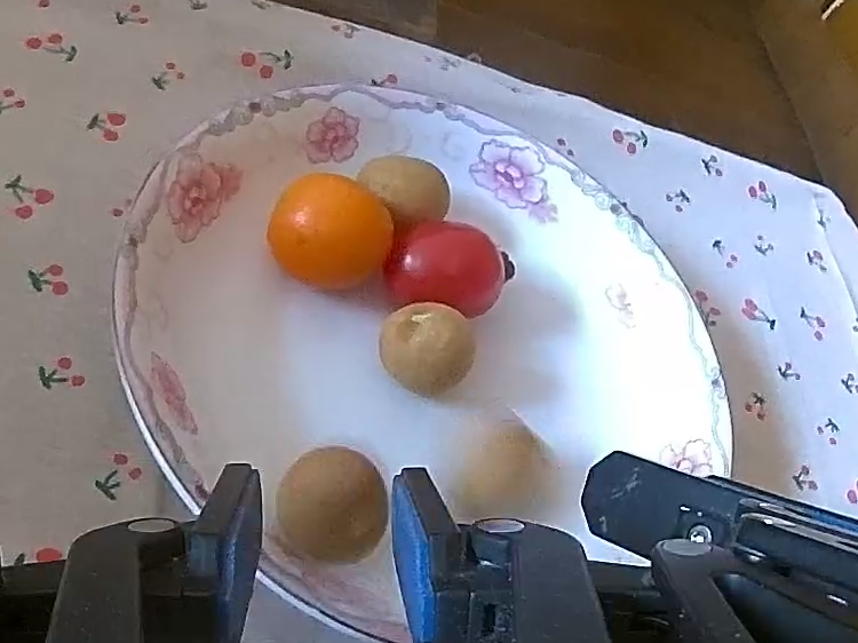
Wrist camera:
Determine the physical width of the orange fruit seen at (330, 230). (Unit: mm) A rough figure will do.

36

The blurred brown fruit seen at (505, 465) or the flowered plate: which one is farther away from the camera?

flowered plate

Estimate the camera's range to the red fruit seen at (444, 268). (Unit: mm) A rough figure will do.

245

